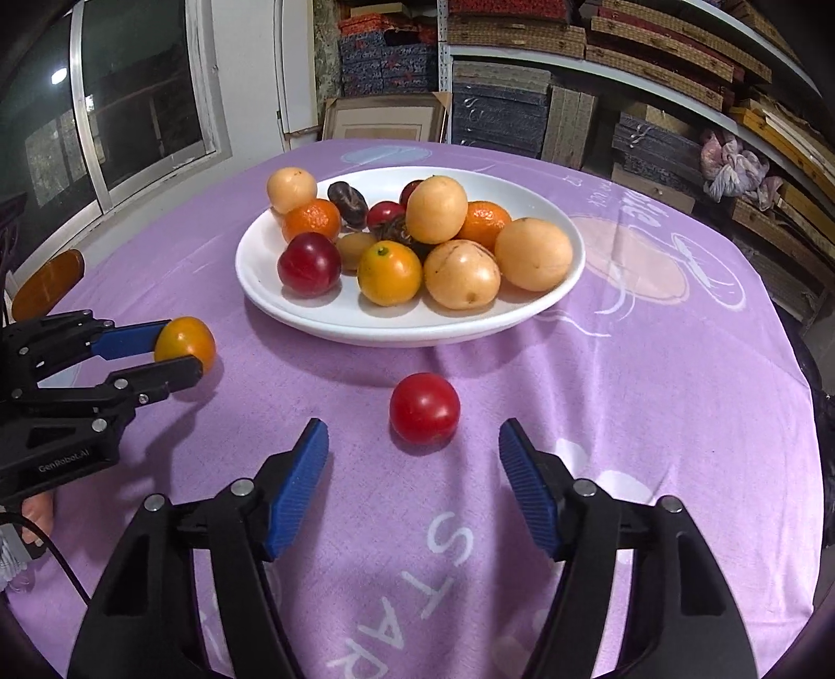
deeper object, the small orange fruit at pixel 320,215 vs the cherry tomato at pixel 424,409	small orange fruit
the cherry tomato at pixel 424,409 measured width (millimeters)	29
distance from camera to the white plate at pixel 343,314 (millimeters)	191
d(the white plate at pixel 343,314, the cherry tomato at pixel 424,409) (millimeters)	89
